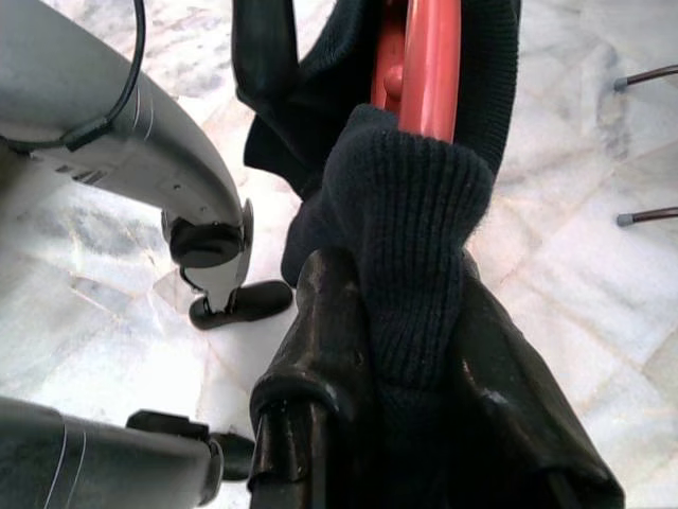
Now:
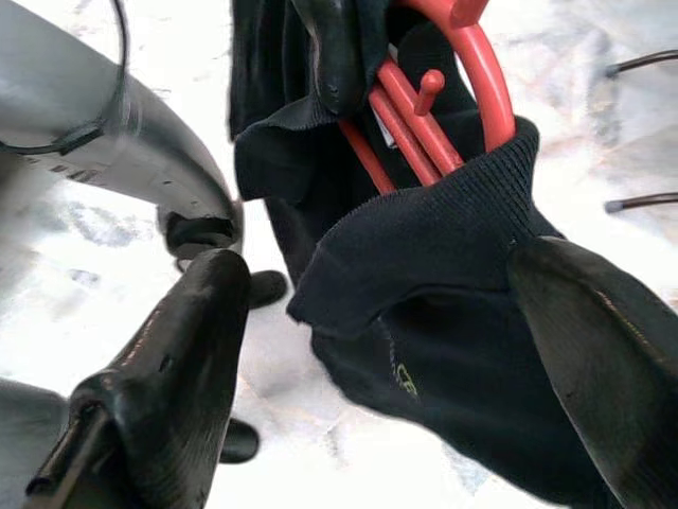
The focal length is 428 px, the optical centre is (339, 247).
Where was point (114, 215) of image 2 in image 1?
[117, 222]
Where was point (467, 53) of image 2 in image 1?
moved
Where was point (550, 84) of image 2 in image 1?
[559, 96]
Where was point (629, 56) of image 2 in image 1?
[637, 70]
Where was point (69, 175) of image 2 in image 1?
[74, 176]
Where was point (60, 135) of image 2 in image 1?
[68, 130]
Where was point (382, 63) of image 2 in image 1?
moved
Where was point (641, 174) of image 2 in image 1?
[652, 187]
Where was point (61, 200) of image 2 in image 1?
[63, 206]
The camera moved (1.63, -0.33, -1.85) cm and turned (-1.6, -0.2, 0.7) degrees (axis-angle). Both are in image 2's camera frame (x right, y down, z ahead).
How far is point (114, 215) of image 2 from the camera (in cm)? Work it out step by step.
Same point in image 1: (117, 222)
Lens distortion: small
With the camera's turn undone = (117, 222) rotated by (1.6, 0.2, -0.7) degrees = (118, 213)
Disparity in x = 118 − 114 = 4 px, too small to triangulate
Depth by eye ≈ 89.7 cm
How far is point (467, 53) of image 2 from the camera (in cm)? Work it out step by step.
Same point in image 1: it moved, so can't triangulate
Depth by eye ≈ 10.0 cm
